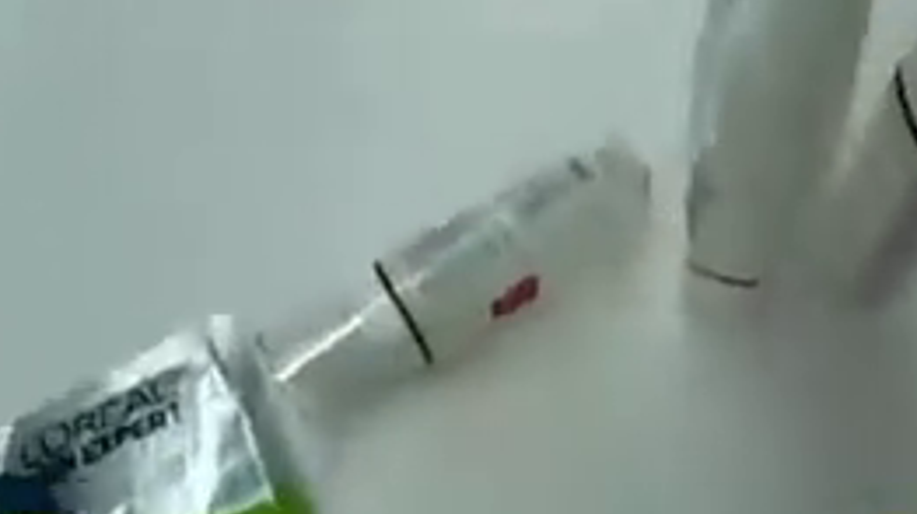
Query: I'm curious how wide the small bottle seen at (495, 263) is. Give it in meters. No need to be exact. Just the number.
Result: 0.03
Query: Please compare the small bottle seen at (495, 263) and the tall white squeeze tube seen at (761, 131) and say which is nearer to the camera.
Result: tall white squeeze tube
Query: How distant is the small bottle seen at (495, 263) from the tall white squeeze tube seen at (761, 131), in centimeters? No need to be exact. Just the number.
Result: 9
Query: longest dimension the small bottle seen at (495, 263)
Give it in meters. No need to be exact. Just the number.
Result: 0.13
